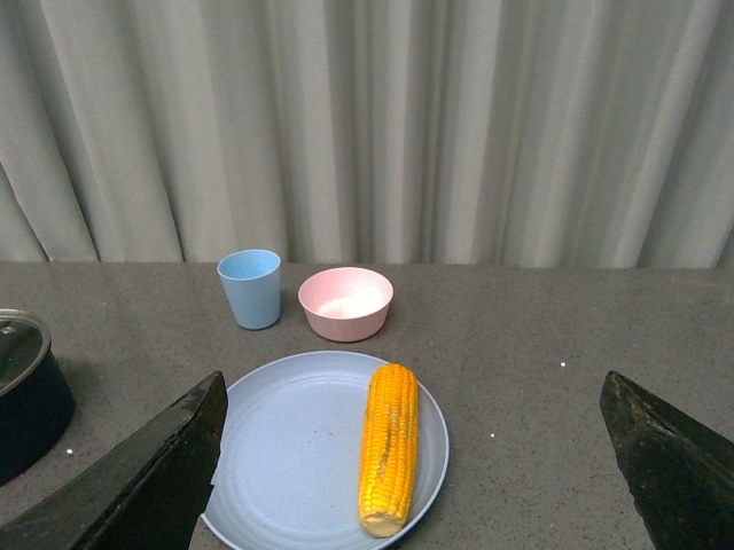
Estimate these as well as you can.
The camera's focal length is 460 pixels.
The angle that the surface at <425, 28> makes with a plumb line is 5°.
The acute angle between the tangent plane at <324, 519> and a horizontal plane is 2°.
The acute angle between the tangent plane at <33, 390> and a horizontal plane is 85°.
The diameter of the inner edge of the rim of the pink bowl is 11.8 centimetres.
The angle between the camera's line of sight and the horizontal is 29°.
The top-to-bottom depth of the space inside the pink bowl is 4.1 centimetres.
